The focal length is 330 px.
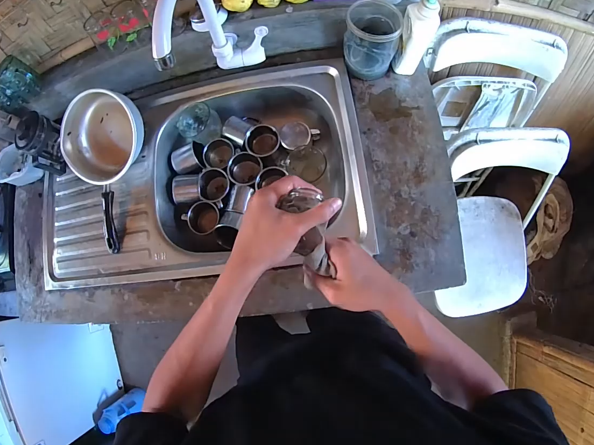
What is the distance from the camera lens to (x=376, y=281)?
36.7 cm

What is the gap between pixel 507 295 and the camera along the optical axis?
0.90 metres

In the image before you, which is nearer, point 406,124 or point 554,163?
point 406,124

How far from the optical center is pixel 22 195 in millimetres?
635

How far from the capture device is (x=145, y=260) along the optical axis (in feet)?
1.95

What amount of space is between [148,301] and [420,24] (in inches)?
27.54

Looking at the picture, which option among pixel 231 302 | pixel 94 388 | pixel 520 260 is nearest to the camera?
pixel 231 302

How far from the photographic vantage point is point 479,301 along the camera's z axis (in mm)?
919

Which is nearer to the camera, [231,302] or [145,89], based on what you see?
[231,302]

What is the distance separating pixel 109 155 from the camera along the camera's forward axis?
0.62 m

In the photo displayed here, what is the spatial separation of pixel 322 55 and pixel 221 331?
55.6 centimetres

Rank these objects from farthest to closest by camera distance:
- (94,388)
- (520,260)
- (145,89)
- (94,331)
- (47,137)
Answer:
(94,331) > (94,388) > (520,260) > (145,89) > (47,137)

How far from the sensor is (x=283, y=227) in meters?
0.36

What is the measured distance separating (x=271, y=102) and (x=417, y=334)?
1.755 feet

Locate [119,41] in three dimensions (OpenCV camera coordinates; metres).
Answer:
(-0.352, -0.360, 0.513)

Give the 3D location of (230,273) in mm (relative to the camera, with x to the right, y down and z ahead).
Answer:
(-73, 55, 357)

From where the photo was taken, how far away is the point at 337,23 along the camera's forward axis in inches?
21.51

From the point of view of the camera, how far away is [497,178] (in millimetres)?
1255

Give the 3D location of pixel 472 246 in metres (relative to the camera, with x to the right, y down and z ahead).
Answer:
(0.567, 0.075, 0.963)

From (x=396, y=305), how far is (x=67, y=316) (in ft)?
2.21

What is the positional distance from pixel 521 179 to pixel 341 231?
3.630 feet

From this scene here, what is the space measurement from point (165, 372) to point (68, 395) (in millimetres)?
1130
